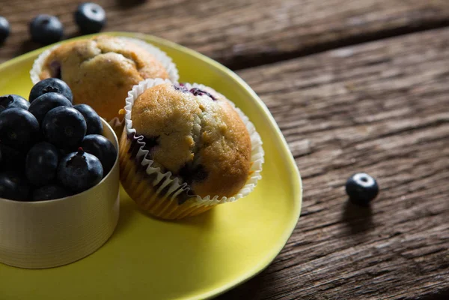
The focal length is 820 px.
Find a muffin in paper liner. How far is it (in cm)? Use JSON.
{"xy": [138, 42], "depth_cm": 36.0}
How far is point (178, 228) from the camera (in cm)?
30.6
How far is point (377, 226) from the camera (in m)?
0.33
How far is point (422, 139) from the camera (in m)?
0.37
